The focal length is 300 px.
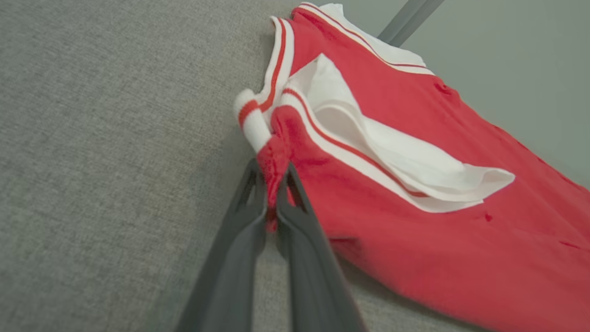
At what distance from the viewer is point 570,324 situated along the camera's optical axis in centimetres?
18.1

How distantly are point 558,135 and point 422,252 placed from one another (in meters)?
0.93

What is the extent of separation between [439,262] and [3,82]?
0.653ft

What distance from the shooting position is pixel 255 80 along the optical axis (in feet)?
0.55

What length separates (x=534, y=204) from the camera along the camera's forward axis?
0.25m

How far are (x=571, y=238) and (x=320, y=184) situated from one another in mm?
237

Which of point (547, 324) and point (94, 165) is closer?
point (94, 165)

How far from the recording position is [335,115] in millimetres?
122

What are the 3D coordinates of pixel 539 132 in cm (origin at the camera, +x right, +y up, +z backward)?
(62.6, 8.6, -81.3)

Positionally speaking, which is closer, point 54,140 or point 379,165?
point 54,140

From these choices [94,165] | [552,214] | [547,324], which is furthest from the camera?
[552,214]

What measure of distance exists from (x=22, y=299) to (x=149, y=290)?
1.38 inches

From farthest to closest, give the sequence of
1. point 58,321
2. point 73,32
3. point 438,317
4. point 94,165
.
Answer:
point 438,317 → point 73,32 → point 94,165 → point 58,321

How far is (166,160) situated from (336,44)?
17.7 cm

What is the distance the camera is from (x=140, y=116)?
119mm

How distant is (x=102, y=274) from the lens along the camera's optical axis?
8.8 centimetres

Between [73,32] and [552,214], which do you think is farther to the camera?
[552,214]

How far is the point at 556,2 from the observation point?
0.56 meters

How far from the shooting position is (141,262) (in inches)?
3.76

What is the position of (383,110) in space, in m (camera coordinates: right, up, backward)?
(0.062, 0.039, -0.216)

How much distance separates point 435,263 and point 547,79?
0.77 metres

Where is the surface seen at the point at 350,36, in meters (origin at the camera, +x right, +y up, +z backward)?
(0.046, 0.109, -0.250)

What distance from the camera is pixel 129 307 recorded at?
88 mm
